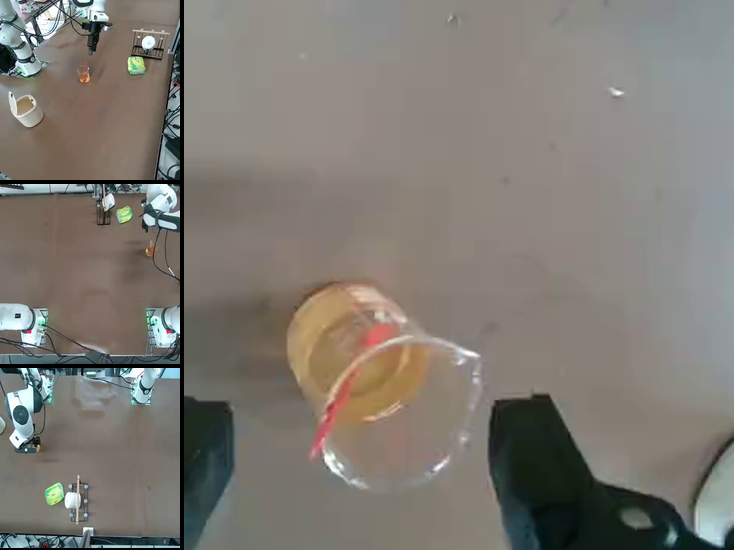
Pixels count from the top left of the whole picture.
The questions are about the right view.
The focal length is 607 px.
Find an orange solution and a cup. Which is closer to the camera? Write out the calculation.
Orange solution: pixel (346, 348), depth ≈ 28.5 cm
Cup: pixel (385, 392), depth ≈ 33.1 cm
Depths: 28.5 < 33.1
Closer: orange solution
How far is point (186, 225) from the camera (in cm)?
31.3
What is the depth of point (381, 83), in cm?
33.5
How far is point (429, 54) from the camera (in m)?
0.341
